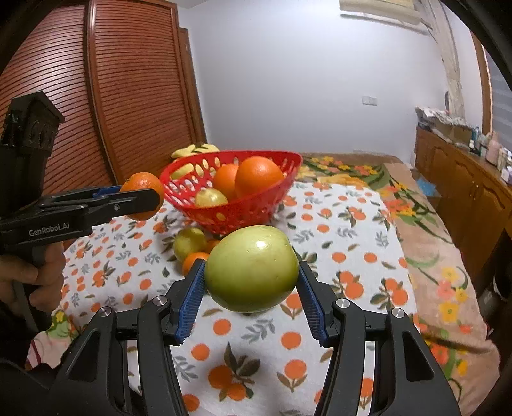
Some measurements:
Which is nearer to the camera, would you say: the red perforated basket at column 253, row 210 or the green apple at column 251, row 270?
green apple
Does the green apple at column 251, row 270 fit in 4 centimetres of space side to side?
no
